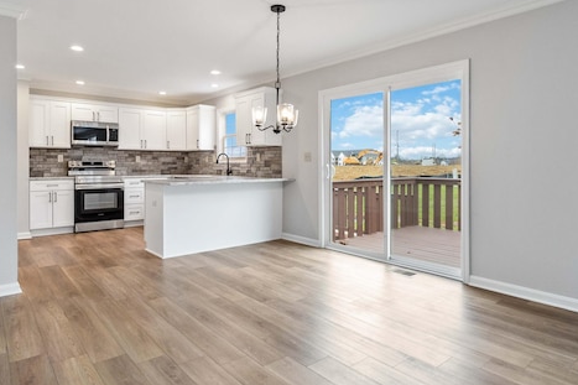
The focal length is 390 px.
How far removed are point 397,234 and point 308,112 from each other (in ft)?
6.82

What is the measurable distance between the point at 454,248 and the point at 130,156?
19.9ft

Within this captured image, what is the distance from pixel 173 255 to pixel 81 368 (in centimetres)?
264

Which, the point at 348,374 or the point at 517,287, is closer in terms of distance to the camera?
the point at 348,374

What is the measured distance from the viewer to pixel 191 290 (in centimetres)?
355

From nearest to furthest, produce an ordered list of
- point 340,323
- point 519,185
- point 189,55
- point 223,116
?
1. point 340,323
2. point 519,185
3. point 189,55
4. point 223,116

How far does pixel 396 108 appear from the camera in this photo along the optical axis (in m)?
4.42

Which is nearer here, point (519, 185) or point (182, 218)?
point (519, 185)

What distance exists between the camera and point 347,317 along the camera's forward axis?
296cm

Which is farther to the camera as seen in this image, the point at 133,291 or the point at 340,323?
the point at 133,291

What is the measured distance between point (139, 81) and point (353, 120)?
362cm

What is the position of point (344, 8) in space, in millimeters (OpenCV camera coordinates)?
(486, -1625, 3422)

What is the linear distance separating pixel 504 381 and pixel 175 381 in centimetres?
174

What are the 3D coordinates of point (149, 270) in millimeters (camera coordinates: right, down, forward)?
(-1519, 844, 4186)

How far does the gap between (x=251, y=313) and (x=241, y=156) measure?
4.27 m

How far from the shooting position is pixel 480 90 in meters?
3.65

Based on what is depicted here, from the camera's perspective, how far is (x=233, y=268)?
4306 mm

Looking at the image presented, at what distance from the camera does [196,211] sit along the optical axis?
5006mm

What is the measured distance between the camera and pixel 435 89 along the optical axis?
4.09 meters

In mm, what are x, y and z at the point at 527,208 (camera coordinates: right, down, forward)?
(2029, 136, 3396)

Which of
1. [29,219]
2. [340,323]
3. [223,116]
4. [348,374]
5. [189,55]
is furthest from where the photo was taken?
[223,116]

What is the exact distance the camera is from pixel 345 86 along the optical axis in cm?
489

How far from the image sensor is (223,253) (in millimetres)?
5009
